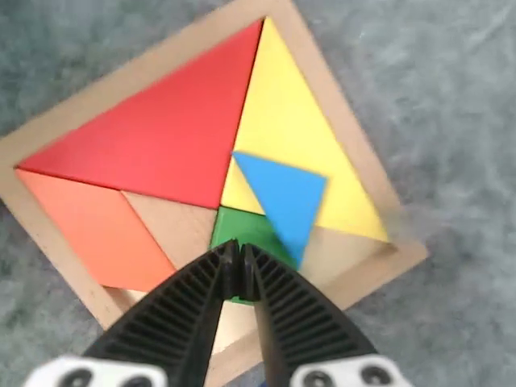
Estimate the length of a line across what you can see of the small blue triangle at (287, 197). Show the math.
Physical size ≈ 2.6 cm
Opposite edges: (264, 211), (325, 177)
Apparent size = √((325 - 264)² + (211 - 177)²) = 70 px
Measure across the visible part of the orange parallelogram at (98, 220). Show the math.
Physical size ≈ 2.5 cm
Opposite edges: (68, 242), (127, 200)
Apparent size = √((127 - 68)² + (242 - 200)²) = 72 px
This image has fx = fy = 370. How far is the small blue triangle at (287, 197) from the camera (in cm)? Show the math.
Distance = focal length · physical size / apparent size = 370 · 2.6 / 70 = 13.7 cm
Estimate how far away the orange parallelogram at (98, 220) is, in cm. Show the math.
Distance = focal length · physical size / apparent size = 370 · 2.5 / 72 = 12.8 cm
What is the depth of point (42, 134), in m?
0.124
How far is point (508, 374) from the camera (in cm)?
17.4
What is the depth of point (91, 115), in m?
0.126
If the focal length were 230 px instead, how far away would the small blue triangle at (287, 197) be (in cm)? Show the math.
Distance = focal length · physical size / apparent size = 230 · 2.6 / 70 = 8.5 cm
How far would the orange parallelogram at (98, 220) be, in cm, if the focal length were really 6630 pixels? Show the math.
Distance = focal length · physical size / apparent size = 6630 · 2.5 / 72 = 230.2 cm
